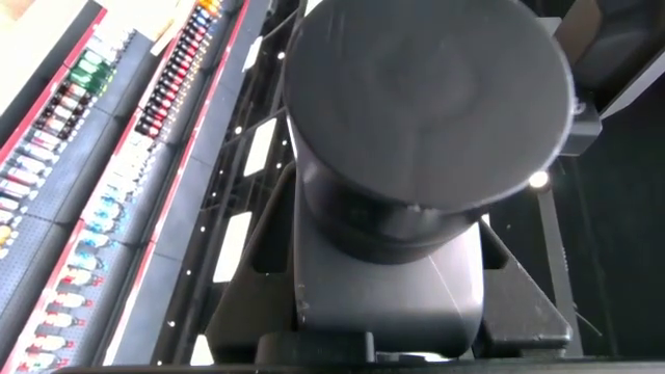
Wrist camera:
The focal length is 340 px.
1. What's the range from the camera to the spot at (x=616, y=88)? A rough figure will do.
21 centimetres
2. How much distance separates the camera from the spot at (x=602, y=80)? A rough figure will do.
21 centimetres
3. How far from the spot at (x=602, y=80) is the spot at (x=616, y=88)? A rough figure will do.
1 centimetre
